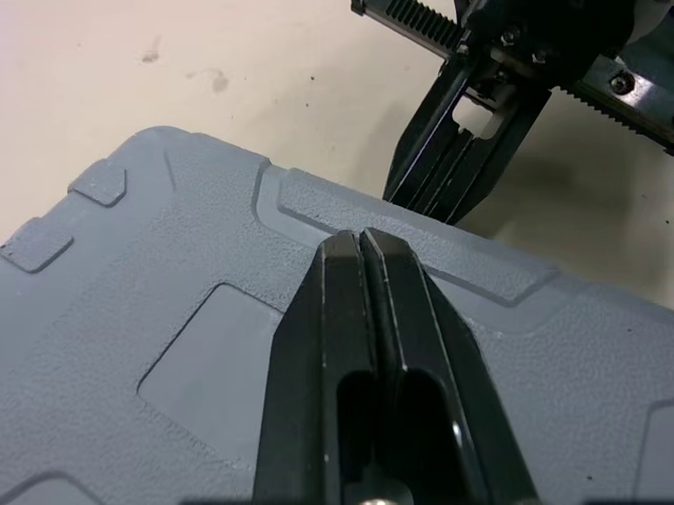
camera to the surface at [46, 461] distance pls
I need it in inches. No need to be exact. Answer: 3 inches
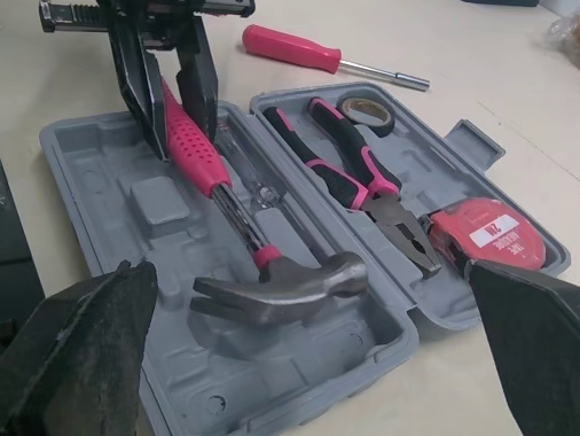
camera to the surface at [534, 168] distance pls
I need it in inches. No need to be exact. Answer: 14 inches
